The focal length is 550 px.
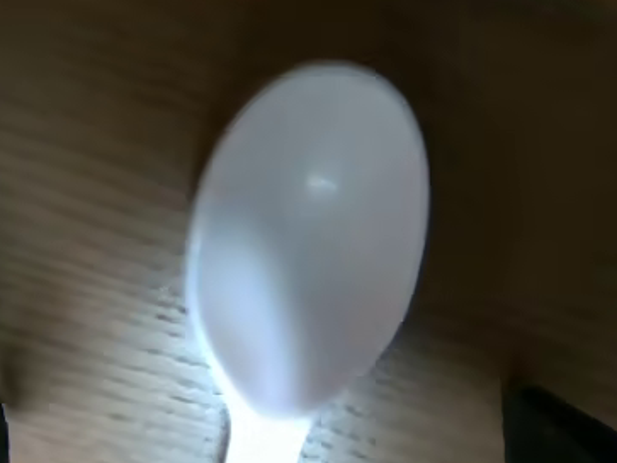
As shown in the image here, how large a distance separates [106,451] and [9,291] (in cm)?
3.8

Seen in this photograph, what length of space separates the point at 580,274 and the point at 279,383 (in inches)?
2.01

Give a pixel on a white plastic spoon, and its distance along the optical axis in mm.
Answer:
[308,261], 84 mm

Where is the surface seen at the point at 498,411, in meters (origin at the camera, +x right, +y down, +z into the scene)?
(0.034, 0.032, 0.102)

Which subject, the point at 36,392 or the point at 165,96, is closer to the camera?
the point at 165,96

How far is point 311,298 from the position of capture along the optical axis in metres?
0.087

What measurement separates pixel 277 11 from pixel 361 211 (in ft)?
0.099

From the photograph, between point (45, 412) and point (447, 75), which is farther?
point (45, 412)

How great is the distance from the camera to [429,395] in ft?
0.329

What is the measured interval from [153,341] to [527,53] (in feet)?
0.241

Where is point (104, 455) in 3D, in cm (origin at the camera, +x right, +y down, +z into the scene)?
(-4.0, 4.4, 10.7)

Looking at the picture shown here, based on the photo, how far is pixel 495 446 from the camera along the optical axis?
10.5cm

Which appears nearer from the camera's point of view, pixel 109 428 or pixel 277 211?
pixel 277 211

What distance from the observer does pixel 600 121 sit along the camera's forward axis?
0.079 m

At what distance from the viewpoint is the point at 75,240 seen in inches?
3.42

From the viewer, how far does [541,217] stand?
8.5 cm

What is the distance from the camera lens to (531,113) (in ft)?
0.257

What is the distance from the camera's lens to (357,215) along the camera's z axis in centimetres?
8.2
